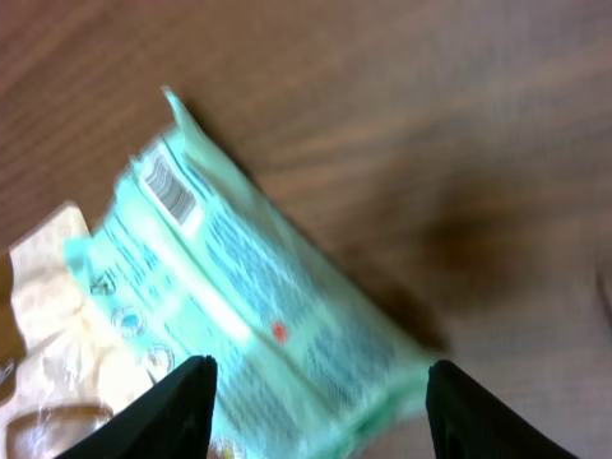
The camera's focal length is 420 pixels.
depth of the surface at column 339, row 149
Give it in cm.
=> Around 13.5cm.
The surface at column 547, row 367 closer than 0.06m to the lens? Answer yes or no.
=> No.
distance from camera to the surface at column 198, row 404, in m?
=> Around 0.086m.
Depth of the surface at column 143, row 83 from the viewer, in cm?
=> Around 15.8cm.
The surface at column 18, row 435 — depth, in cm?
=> Around 17.2cm.
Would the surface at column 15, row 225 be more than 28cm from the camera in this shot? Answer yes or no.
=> No.
